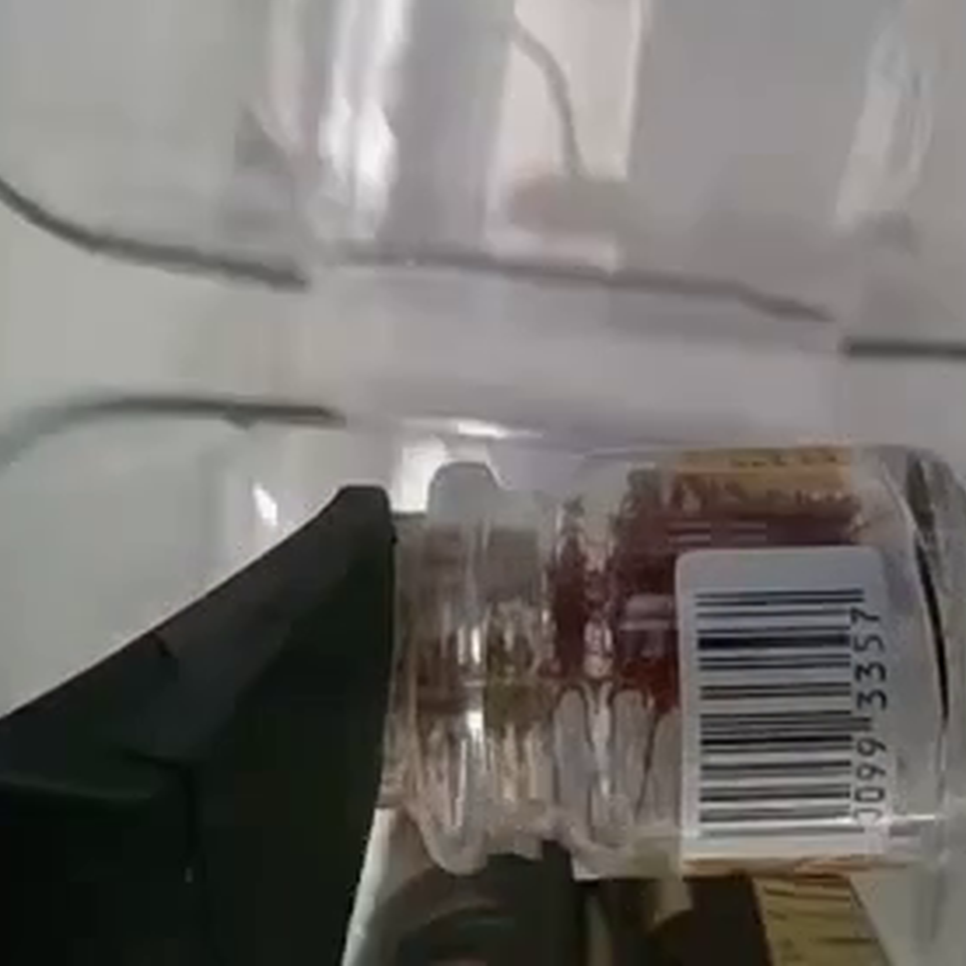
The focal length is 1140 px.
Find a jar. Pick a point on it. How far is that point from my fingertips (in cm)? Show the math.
Where the fingertips would meet: at (702, 531), depth ≈ 10.9 cm
Jar: at (698, 684), depth ≈ 9.8 cm
Forward = object depth − fingertip depth = 9.8 − 10.9 = -1.1 cm
Right of the fingertips ≈ -0.1 cm
Down from the fingertips ≈ 1.1 cm
Straight-line distance = √(forward² + right² + down²) = √((-1.1)² + (-0.1)² + 1.1²) = 1.6 cm
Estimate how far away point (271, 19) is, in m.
0.243
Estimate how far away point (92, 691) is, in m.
0.065
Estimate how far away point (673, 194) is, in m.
0.249
